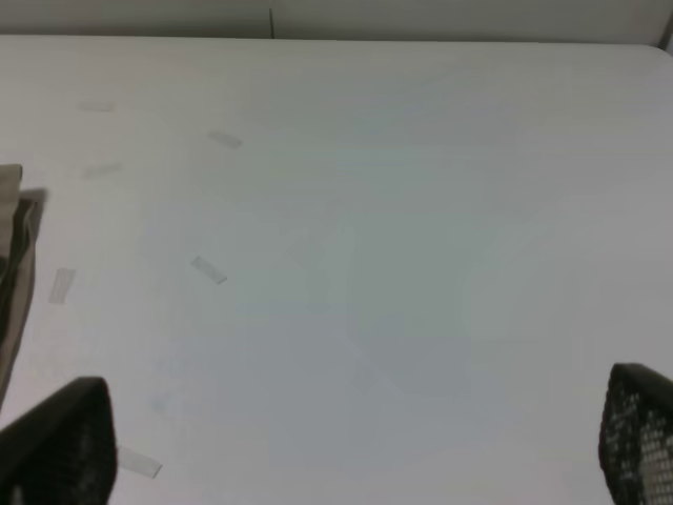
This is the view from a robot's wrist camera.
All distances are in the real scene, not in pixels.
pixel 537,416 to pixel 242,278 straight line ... 22.6 centimeters
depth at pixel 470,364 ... 43.4 centimeters
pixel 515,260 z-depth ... 49.4 centimeters
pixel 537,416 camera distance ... 41.0 centimeters
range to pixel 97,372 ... 42.6 centimeters
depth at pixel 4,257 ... 46.8 centimeters
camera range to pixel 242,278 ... 47.8 centimeters
